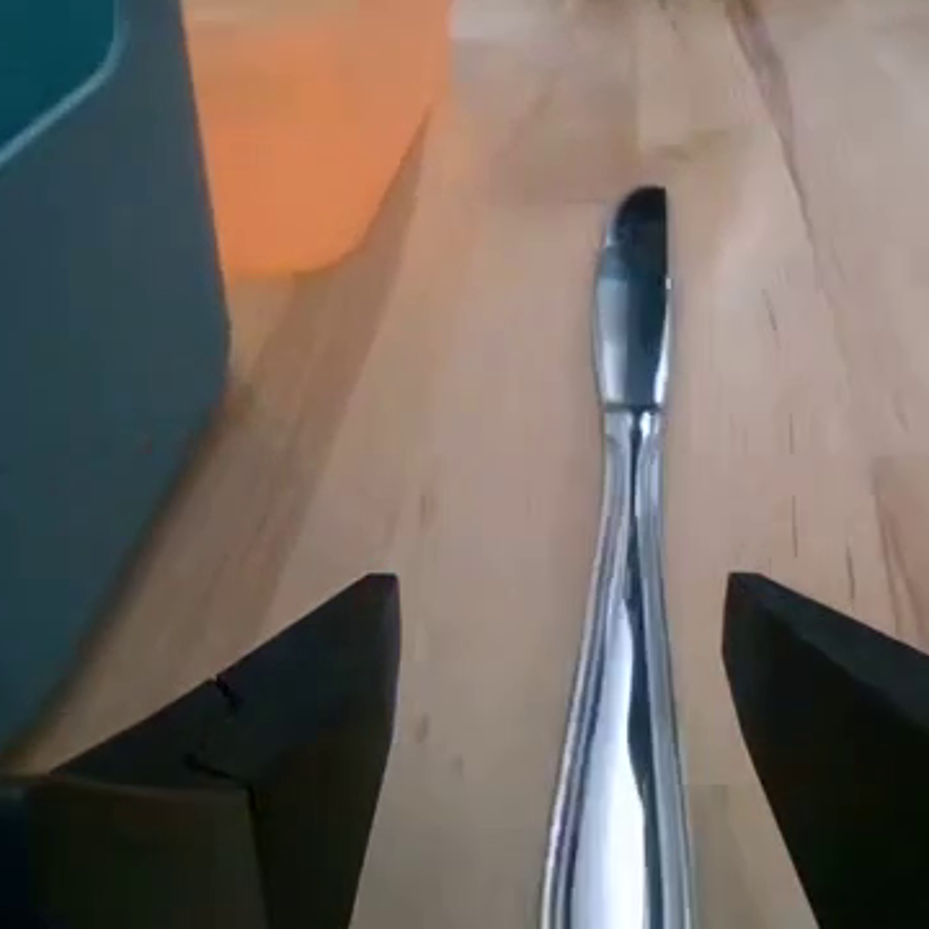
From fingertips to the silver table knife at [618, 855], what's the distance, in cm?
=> About 3.4 cm.
